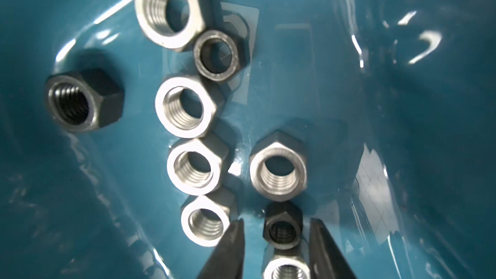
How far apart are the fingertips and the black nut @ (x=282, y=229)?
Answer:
approx 4 millimeters
